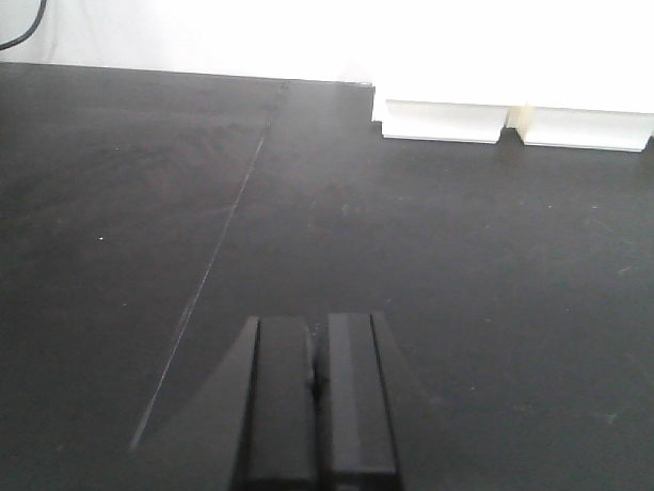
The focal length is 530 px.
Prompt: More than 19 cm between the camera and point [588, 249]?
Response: yes

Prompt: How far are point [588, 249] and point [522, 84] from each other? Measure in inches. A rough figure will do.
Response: 8 in

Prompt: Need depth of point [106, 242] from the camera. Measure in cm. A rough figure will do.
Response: 40 cm

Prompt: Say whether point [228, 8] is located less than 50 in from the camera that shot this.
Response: yes

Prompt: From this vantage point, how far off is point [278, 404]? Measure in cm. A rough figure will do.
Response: 9 cm

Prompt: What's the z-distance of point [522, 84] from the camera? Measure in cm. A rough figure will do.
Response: 53 cm

